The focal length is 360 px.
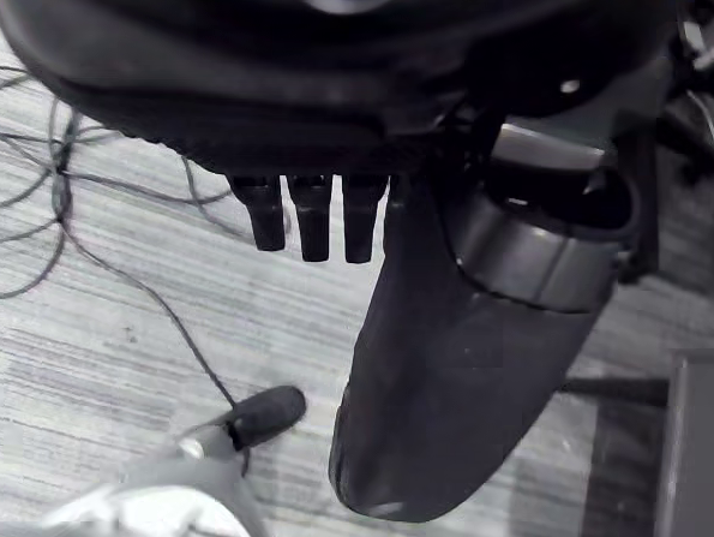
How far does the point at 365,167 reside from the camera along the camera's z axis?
80 millimetres

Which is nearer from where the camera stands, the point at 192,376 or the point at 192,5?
the point at 192,5

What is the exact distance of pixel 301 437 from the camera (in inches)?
22.43

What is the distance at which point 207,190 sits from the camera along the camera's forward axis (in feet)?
2.07

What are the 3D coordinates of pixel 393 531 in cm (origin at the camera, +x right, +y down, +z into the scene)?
(5.8, 42.3, 56.6)

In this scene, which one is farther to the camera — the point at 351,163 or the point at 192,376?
the point at 192,376

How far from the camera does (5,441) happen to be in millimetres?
507

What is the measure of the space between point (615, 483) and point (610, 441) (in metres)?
0.07

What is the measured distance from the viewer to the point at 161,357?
56.2cm

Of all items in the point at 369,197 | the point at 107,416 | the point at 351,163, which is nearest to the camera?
the point at 351,163

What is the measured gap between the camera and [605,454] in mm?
657

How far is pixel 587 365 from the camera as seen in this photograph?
0.67 metres

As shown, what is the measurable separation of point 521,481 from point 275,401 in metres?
0.46

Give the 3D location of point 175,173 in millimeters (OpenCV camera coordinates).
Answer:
(-303, -157, 628)

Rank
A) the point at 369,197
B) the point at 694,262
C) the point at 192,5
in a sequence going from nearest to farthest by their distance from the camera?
1. the point at 192,5
2. the point at 369,197
3. the point at 694,262

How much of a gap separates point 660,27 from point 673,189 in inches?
40.47

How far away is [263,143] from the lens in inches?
2.58

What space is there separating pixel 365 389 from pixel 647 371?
2.803 feet

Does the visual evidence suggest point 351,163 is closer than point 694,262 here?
Yes

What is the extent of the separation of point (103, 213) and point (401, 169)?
662mm

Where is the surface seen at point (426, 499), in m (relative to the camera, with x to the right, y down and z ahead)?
(0.013, 0.042, 0.064)

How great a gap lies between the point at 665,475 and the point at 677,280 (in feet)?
1.63

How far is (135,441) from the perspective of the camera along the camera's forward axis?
1.743ft
